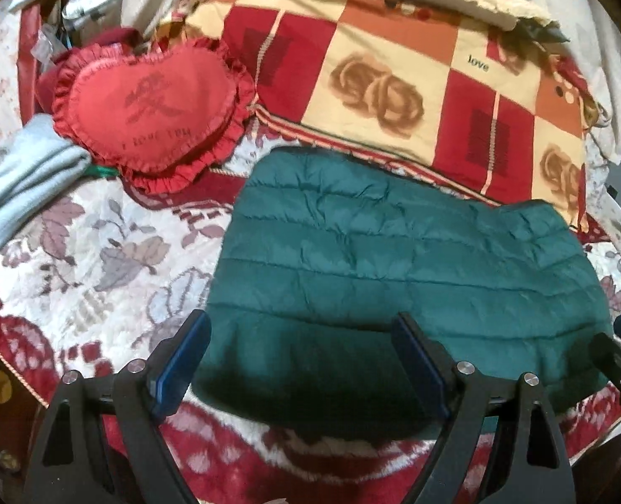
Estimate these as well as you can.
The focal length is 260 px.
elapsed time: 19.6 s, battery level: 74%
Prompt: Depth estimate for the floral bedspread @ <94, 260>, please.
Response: 29.7 cm

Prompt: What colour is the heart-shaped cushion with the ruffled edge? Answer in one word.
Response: Red

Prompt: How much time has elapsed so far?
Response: 19.6 seconds

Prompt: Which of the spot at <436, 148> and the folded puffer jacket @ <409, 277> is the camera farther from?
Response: The spot at <436, 148>

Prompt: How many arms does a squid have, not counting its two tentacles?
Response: Eight arms

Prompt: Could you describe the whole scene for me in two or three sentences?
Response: The view looks down on a bed covered with a red and white floral spread, with a dark green quilted item lying flat in the middle. Behind it are a checked pillow printed with roses and a ruffled heart cushion, and a light blue folded cloth sits at the left. Black gripper parts reach in from the bottom and right edges.

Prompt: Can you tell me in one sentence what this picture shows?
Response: A dark green quilted item lies on a floral bedspread near a patterned pillow and a heart-shaped cushion, with black gripper parts at the bottom edge.

